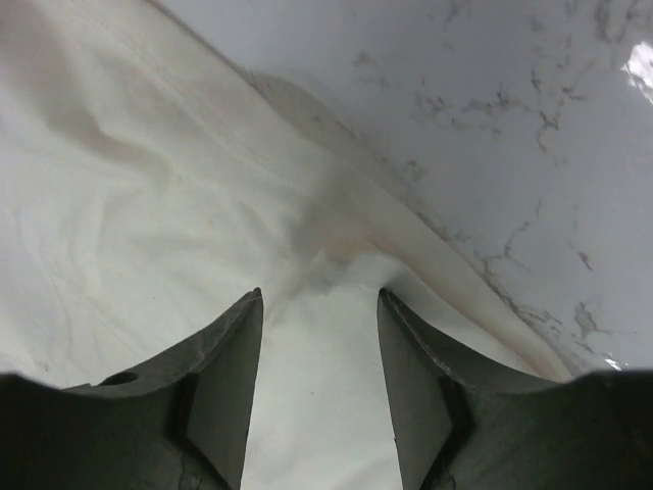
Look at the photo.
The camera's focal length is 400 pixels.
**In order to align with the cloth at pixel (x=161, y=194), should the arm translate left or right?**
Left, judging by the image.

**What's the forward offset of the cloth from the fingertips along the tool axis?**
Still 5.3 cm.

